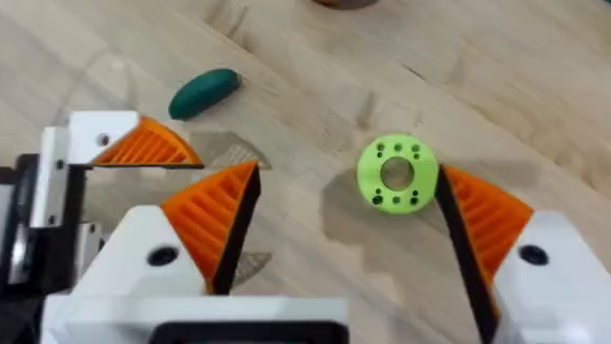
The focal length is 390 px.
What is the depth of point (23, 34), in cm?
46.1
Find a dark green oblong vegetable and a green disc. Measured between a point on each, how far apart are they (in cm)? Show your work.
Dark green oblong vegetable: pixel (205, 91), depth ≈ 40.9 cm
Green disc: pixel (395, 176), depth ≈ 42.8 cm
Gap across the image ≈ 22.0 cm
Depth gap = 42.8 - 40.9 = 1.9 cm
Distance = √(gap across the image² + depth gap²) = √(22.0² + 1.9²) = 22.1 cm
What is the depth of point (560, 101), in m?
0.422
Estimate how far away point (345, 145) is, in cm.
44.1
